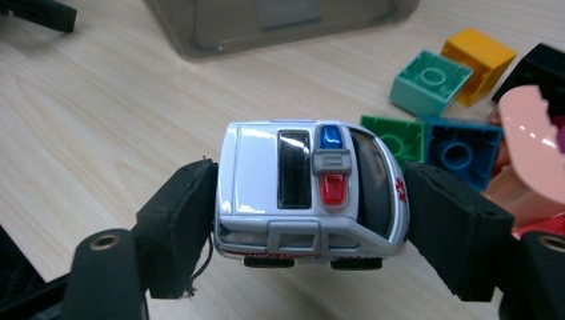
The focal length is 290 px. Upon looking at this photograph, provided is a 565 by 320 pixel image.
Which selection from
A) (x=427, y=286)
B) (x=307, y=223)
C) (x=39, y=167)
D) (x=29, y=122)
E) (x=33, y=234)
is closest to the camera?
(x=307, y=223)

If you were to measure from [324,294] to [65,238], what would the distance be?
142mm

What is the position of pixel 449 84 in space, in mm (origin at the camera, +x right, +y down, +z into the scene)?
(99, -44, 170)

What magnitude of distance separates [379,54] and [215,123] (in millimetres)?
129

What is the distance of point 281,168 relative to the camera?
81 mm

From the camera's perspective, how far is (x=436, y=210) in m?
0.072

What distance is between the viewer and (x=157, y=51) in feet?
0.785

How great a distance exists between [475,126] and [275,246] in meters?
0.116

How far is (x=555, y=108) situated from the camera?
0.500 feet

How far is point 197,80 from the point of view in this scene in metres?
0.215

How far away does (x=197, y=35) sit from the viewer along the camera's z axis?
0.665 ft

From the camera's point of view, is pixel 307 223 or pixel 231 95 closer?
pixel 307 223

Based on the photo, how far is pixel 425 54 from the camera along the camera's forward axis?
0.579ft

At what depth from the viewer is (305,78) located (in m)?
0.206

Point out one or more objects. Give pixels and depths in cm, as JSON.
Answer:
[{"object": "white toy ambulance", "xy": [300, 180], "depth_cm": 7.8}]

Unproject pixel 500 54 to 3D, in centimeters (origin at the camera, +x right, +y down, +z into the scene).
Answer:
(12.0, -5.8, 15.8)

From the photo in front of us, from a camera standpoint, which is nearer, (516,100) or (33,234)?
(516,100)

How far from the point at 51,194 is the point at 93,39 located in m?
0.156
